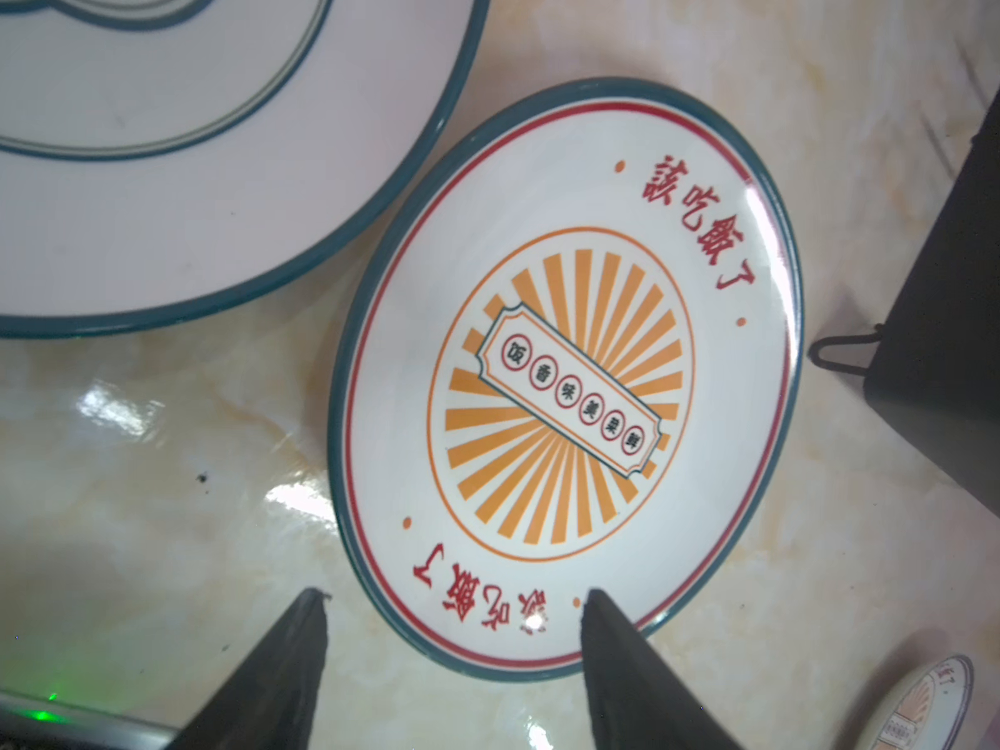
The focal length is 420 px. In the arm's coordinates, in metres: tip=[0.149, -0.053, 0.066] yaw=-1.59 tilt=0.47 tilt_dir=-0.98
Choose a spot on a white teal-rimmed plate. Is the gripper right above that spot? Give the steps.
White teal-rimmed plate: pixel (567, 379)
Going straight down, the gripper lands at: (394, 518)
Gap right in the picture ~ 0.073 m
Gap up in the picture ~ 0.034 m
Picture right, in the arm's axes = (cos(yaw), sin(yaw)) = (cos(-1.59), sin(-1.59)) = (-0.019, -1.000)
Picture up, in the arm's axes = (-sin(yaw), cos(yaw)) = (1.000, -0.019)
Move = gap right * picture right + gap up * picture up = 0.073 * (-0.019, -1.000) + 0.034 * (1.000, -0.019) = (0.033, -0.074) m
Target = tip + move = (0.149, -0.053) + (0.033, -0.074) = (0.182, -0.127) m
Length of the move = sqrt(0.033**2 + (-0.074)**2) = 0.081 m
Lined up (within 0.02 m)? 0.081 >= 0.02, so no
